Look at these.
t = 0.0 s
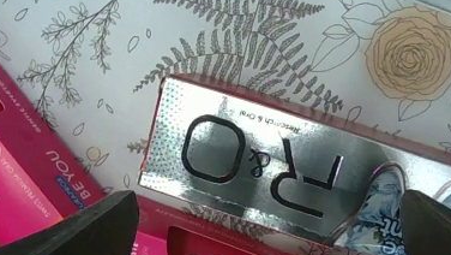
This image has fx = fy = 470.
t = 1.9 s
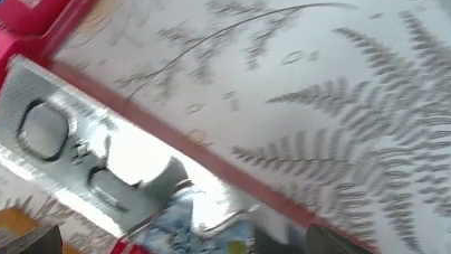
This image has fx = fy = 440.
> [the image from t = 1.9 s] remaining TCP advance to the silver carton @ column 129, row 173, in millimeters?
39 mm
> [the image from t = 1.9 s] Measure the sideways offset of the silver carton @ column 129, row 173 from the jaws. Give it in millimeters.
Left by 22 mm
